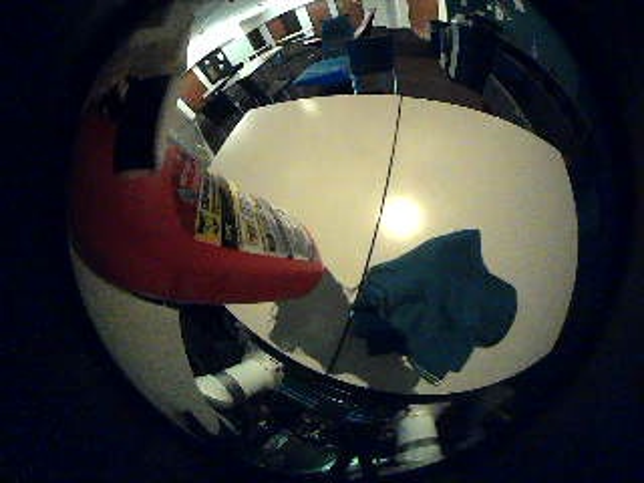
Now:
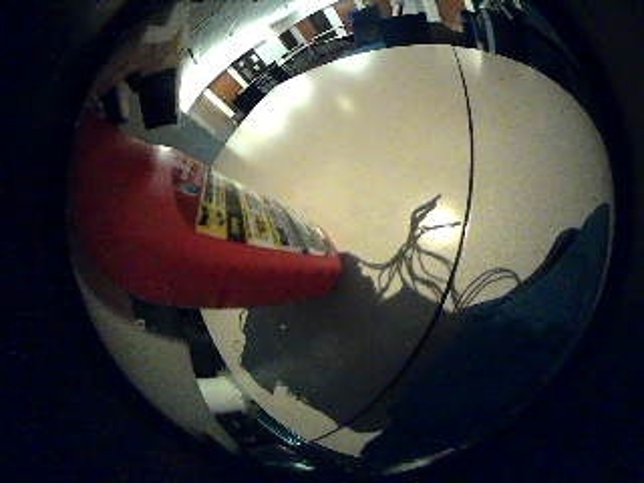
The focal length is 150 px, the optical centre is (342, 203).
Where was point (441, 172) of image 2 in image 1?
[367, 212]
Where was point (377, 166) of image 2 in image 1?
[339, 208]
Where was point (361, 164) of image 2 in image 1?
[332, 207]
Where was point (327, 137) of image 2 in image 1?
[311, 187]
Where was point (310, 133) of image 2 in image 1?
[299, 181]
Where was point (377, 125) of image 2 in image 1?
[339, 183]
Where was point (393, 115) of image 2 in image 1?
[348, 176]
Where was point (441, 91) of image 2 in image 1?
[377, 157]
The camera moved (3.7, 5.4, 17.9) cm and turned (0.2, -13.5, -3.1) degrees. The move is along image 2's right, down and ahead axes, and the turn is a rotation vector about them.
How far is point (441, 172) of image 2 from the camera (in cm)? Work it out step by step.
In image 1: (367, 212)
Lens distortion: too large to triangulate
Depth by eye ~ 11.9 cm
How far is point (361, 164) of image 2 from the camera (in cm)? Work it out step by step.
In image 1: (332, 207)
Lens distortion: small
Corrected for the turn = (332, 207) rotated by (-0.2, 13.5, 3.1) degrees = (367, 208)
Parallax in y = 208 - 164 = 44 px
Pixels from centre = 208 - 203 = 5 px
Depth = (focal length * move down - pixels from centre * move ahead) / parallax = (150 * 5.4 - 5 * 17.9) / 44 = (810 - 89.5) / 44 = 720.5 / 44 = 16.4 cm
